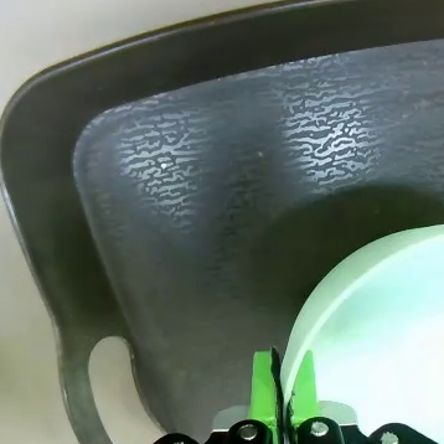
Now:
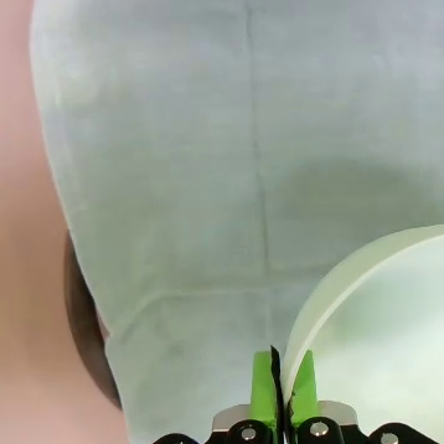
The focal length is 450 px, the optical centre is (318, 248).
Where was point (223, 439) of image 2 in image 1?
on the gripper
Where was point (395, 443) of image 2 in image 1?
on the gripper
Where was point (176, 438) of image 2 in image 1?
on the gripper
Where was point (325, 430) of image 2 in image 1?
on the gripper
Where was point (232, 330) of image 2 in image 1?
hidden
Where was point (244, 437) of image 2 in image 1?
on the gripper
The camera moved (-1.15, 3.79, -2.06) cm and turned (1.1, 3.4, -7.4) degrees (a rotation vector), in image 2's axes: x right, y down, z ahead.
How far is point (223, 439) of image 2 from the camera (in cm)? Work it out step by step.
Same point in image 1: it moves with the camera, so can't triangulate
Depth by eye ≈ 10.7 cm
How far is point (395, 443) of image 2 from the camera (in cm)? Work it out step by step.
Same point in image 1: it moves with the camera, so can't triangulate
Depth by eye ≈ 10.3 cm
